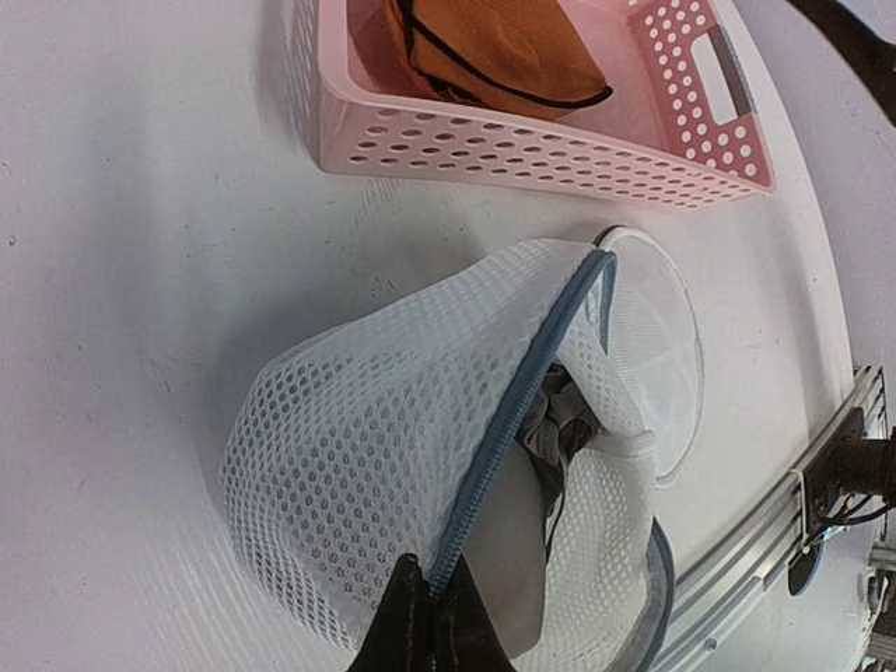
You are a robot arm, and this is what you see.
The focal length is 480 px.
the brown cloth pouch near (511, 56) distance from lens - 23 cm
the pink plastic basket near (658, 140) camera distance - 33 cm
